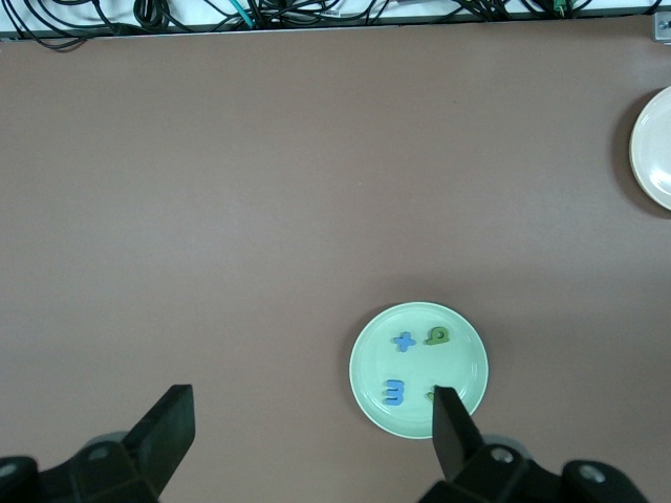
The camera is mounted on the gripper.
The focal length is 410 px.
Input: What's the range from the camera to the green plate at (461, 367) (centimetres)? Number only.
Output: 60.5
Input: Does the spot at pixel (29, 232) appear deeper in the image than the spot at pixel (141, 482)?
Output: Yes.
Input: Would you say the spot at pixel (614, 329) lies more than 30 centimeters from where the camera is?
Output: Yes.
